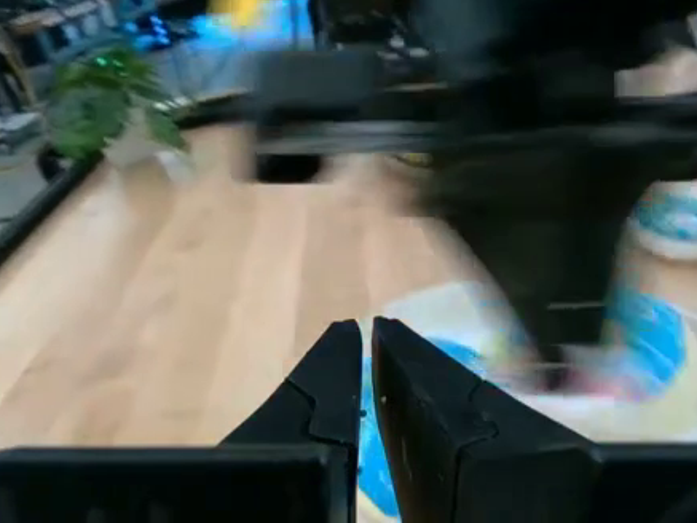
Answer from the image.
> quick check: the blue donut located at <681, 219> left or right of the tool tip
Right
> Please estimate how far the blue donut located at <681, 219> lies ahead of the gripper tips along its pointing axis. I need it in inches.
7.6 inches
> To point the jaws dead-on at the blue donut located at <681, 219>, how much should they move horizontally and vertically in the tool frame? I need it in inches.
Right by 8.2 inches; down by 1.4 inches
